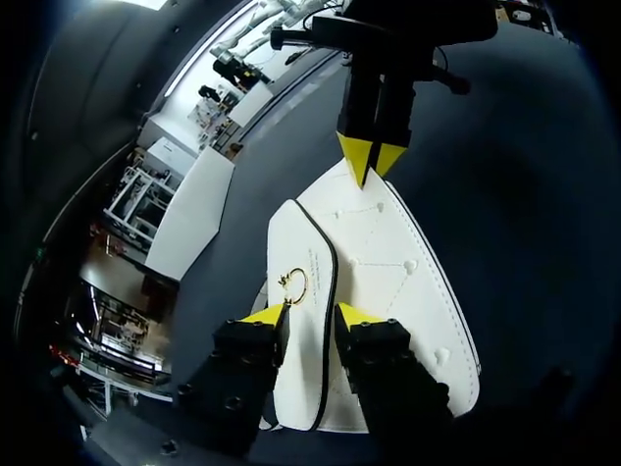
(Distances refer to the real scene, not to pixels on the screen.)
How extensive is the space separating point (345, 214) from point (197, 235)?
476 millimetres

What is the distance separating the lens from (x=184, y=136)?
4.51 m

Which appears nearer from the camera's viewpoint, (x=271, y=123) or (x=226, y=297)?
(x=226, y=297)

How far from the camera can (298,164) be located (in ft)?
1.20

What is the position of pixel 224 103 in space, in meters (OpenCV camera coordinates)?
(-2.215, -3.317, 4.239)

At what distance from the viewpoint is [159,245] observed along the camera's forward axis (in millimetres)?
494

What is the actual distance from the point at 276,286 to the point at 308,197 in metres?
0.09

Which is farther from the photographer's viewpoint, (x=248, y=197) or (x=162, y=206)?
(x=162, y=206)

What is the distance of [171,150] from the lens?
4.01 meters

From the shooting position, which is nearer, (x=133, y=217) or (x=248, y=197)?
(x=248, y=197)

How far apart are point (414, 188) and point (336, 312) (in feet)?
0.46

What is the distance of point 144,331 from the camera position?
2.75 m

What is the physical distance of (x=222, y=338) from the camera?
7.3 centimetres

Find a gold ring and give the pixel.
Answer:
(294,285)

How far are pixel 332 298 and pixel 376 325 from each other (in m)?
0.04

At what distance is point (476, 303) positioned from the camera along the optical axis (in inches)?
3.95

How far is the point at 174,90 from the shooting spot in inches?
146.03

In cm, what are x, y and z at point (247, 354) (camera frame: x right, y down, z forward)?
(-2.5, 4.9, 7.0)
